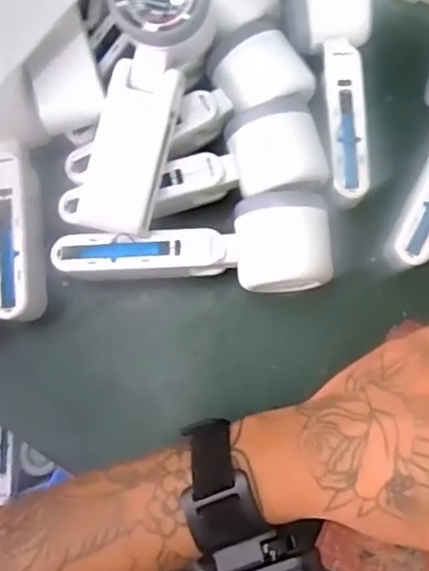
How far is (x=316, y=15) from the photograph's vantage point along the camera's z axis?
1.249 feet

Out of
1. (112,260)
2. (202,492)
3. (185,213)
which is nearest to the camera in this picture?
(202,492)

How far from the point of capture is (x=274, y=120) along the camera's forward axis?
380mm

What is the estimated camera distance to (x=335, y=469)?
305 mm

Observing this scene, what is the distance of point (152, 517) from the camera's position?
0.31m

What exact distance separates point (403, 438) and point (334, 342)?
0.387ft

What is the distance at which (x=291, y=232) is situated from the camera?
0.37 metres

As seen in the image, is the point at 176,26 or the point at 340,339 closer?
the point at 176,26

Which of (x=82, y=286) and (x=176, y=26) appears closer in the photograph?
(x=176, y=26)

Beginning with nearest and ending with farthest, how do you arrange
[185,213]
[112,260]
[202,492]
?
[202,492] → [112,260] → [185,213]

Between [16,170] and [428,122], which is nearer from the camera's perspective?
[16,170]

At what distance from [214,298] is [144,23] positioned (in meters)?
0.17

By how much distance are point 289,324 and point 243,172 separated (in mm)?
105

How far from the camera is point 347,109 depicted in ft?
1.24

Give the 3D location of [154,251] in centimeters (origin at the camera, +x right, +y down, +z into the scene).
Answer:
(-3.6, -2.1, 37.5)

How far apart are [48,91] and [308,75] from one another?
0.16m

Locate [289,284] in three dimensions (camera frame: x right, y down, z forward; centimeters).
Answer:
(4.7, -0.1, 37.7)

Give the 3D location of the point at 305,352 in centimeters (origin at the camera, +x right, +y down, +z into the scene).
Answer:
(6.1, 4.4, 40.7)

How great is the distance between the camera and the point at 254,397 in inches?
16.13

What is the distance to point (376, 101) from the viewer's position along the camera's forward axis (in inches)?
16.85

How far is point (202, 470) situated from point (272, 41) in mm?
257

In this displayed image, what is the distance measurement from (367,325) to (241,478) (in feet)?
0.47

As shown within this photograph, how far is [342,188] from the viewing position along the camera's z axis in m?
0.38
